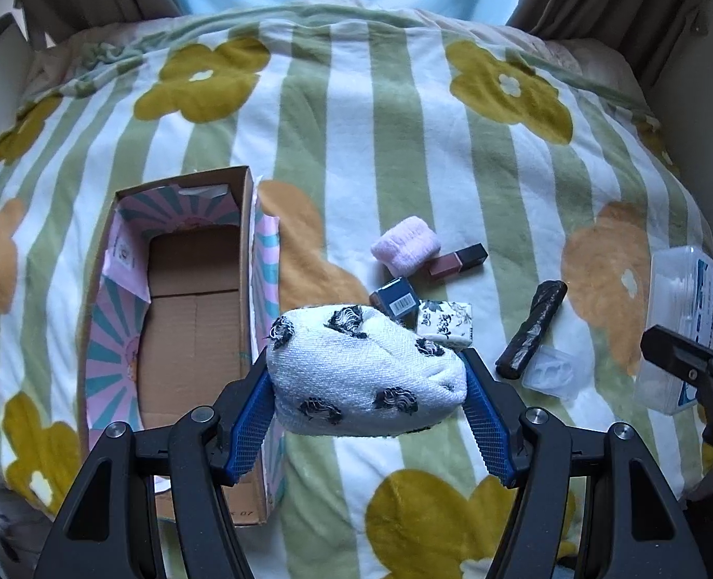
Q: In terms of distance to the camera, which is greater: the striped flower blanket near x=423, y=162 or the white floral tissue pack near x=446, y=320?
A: striped flower blanket
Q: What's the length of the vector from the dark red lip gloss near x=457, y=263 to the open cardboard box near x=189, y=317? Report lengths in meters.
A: 0.338
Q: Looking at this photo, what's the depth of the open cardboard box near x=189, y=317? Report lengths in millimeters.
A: 353
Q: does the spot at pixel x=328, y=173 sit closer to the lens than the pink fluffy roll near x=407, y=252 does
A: no
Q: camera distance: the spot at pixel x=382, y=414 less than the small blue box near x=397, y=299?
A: yes
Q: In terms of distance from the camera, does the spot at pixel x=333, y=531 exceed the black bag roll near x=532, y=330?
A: no
